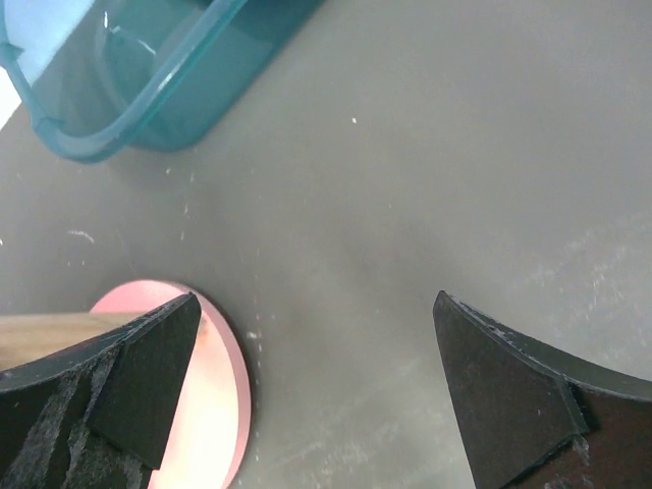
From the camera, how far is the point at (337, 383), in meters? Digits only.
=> 0.265
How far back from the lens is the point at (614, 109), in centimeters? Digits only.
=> 21.7
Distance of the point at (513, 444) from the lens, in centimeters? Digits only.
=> 8.9
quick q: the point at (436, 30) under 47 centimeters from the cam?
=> yes
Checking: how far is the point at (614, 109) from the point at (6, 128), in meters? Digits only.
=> 0.589
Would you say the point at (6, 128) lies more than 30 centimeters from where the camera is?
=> yes
